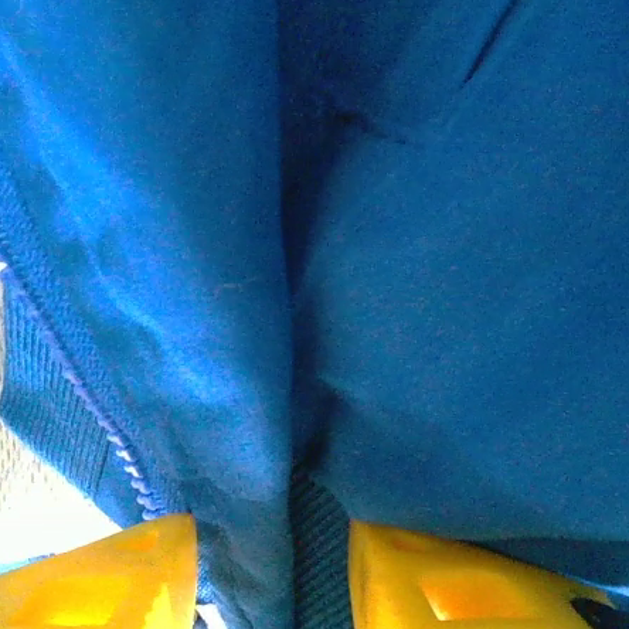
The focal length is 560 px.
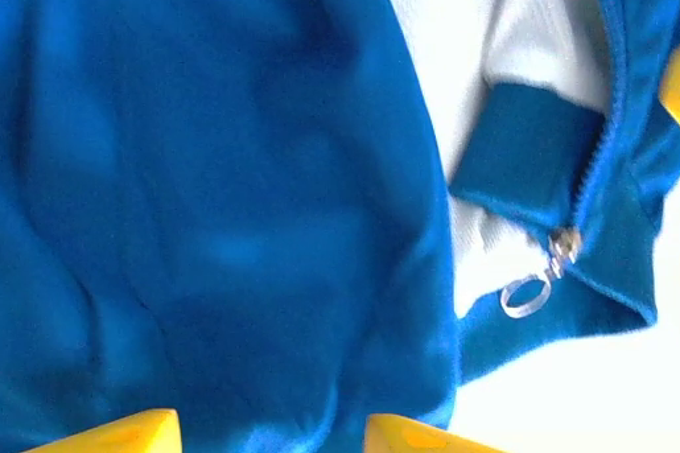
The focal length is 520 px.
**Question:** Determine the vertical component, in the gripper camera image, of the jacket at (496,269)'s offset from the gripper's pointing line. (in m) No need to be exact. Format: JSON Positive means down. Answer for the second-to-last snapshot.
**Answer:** {"down_m": -0.05}

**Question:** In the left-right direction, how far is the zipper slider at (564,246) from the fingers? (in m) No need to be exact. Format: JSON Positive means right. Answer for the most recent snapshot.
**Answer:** {"right_m": 0.11}

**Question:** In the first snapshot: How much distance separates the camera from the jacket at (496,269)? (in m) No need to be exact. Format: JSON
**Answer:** {"value_m": 0.06}

